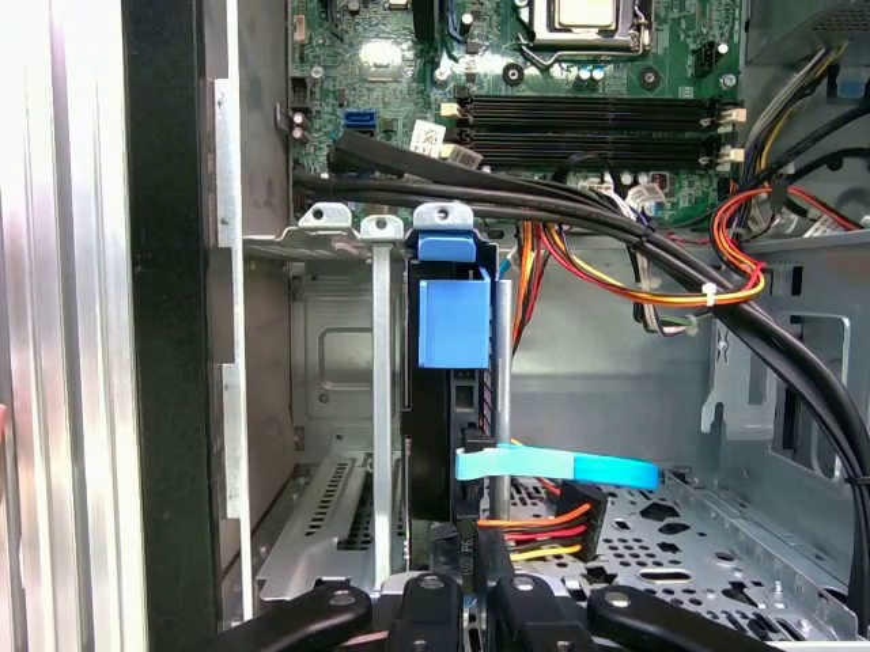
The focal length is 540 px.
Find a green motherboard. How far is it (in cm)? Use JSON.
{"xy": [360, 60], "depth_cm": 28.8}
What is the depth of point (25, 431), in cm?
31.6
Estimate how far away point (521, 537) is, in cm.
17.6
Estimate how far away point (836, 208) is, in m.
0.311
